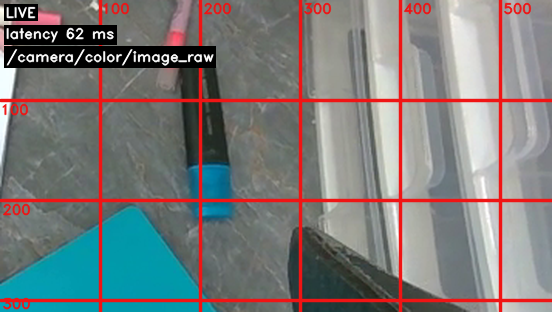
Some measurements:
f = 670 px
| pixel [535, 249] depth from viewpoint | 32.1 cm |
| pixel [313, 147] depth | 47.1 cm |
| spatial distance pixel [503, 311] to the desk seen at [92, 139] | 24.0 cm |
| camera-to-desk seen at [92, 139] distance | 40.3 cm |
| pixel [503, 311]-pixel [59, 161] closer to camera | Pixel [503, 311] |
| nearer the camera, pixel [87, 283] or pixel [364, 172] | Pixel [87, 283] |
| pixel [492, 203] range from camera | 33.9 cm |
